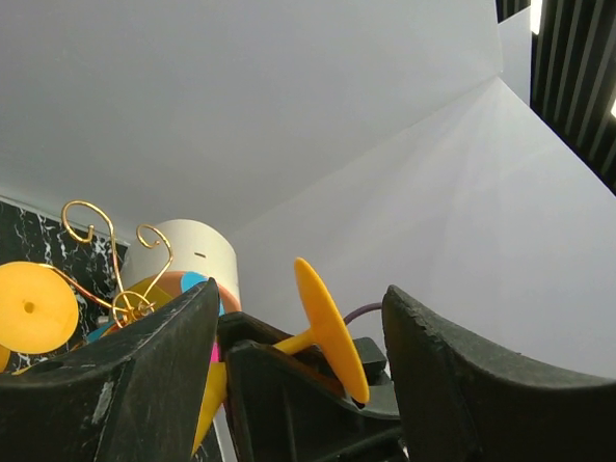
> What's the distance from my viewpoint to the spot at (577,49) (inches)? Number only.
98.6
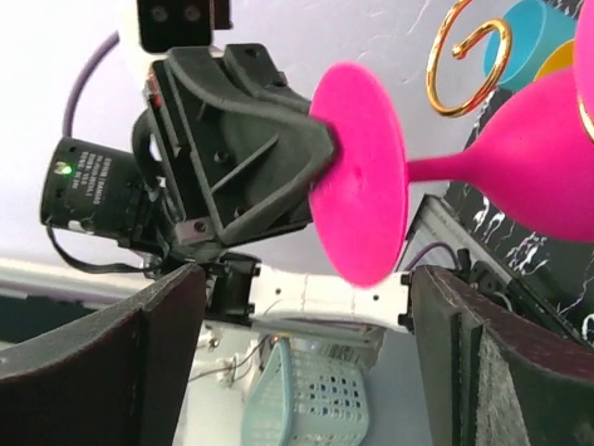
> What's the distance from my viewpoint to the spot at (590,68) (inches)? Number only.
4.2
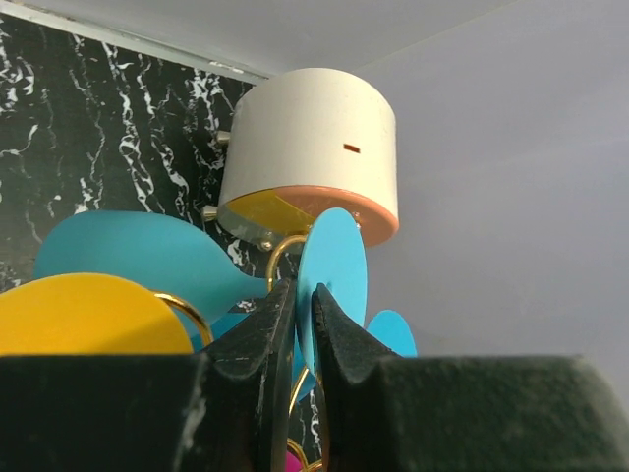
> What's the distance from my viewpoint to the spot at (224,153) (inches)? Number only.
23.9
